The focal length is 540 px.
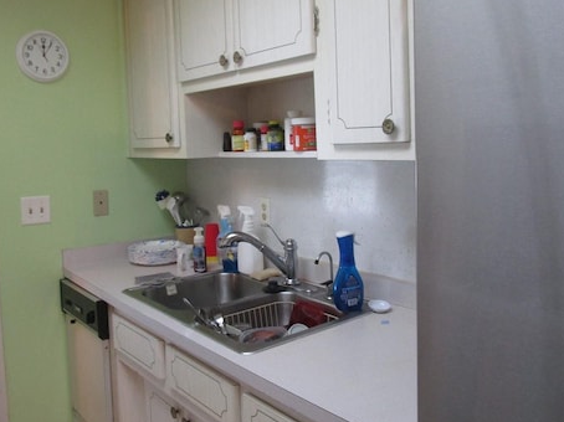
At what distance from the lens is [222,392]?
1347 mm

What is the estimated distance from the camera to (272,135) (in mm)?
1821

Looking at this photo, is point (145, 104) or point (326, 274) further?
point (145, 104)

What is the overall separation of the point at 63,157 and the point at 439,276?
197cm

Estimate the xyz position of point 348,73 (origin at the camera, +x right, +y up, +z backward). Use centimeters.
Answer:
(16, 34, -132)

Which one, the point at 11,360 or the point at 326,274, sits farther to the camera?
the point at 11,360

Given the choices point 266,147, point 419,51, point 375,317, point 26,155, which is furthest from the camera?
point 26,155

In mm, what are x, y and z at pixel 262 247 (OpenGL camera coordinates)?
(-68, -128, -1927)

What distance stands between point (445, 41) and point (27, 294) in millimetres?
2114

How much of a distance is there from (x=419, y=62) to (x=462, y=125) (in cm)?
11

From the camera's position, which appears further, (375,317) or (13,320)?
(13,320)

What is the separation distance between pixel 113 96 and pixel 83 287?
86 centimetres

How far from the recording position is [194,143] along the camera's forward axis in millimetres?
2076

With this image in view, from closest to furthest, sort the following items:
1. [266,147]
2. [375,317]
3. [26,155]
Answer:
[375,317]
[266,147]
[26,155]

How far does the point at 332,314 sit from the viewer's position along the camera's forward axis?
1653 millimetres

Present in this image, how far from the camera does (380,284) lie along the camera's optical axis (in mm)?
1701

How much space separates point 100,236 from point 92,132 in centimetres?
46

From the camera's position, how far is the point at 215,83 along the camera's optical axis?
6.10 ft

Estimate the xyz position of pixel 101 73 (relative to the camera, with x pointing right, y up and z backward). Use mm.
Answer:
(-802, 609, -2358)

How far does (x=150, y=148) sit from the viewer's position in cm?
229

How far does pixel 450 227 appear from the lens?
695mm

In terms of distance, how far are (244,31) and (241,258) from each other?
840mm

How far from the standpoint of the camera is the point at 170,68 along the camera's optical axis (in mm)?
2070
